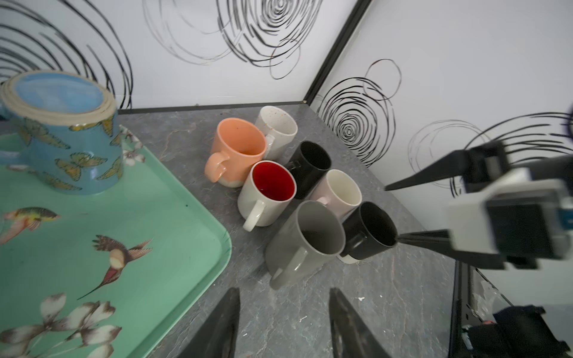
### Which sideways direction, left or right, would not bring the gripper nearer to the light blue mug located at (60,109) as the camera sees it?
right

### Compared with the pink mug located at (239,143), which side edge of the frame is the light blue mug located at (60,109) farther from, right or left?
right

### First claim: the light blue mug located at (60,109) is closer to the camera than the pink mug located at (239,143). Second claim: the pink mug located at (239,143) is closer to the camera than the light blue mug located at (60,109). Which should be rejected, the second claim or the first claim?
the second claim

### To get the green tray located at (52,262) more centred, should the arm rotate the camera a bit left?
yes

